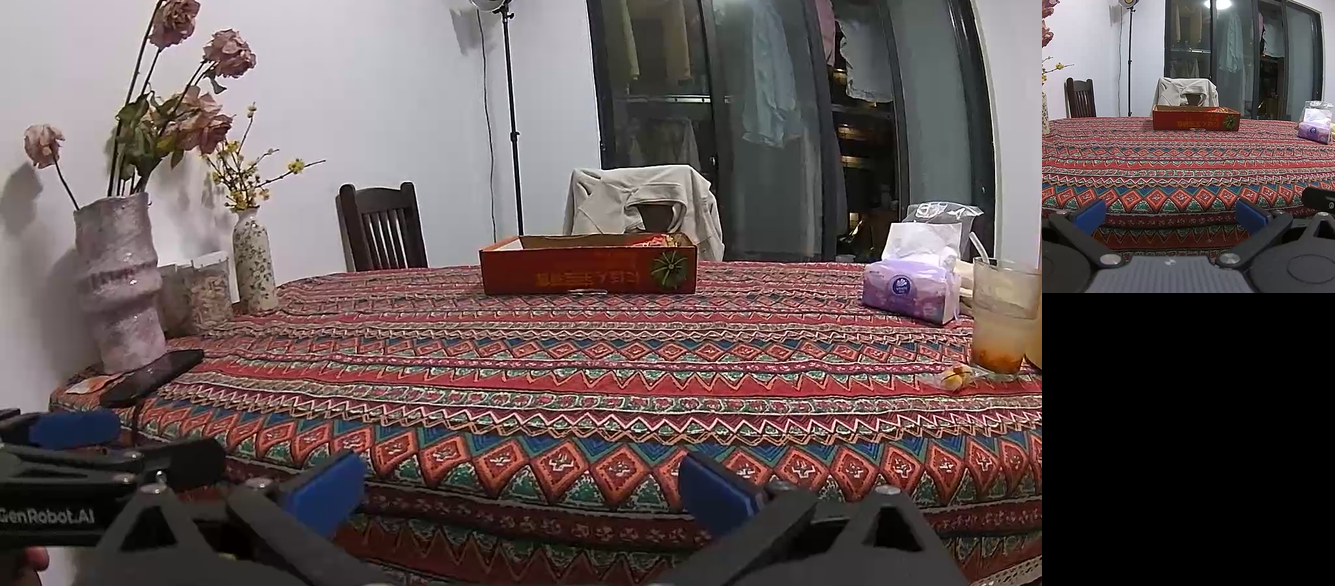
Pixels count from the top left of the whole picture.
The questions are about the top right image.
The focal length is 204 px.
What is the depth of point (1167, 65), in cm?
220.4
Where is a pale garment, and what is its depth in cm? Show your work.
Position in the image: (1185, 90)
Opposite edges: (1155, 92), (1217, 92)
Size in the image = 1217 - 1155 = 62 px
Physical size ~ 50.5 cm
Depth = focal length * physical size / size in the image = 204 * 50.5 / 62 = 166.2 cm
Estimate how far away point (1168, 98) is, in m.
1.596
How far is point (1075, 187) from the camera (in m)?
0.307
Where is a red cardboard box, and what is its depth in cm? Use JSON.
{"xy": [1196, 120], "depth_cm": 72.1}
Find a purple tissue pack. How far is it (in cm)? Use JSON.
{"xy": [1314, 129], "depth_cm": 63.3}
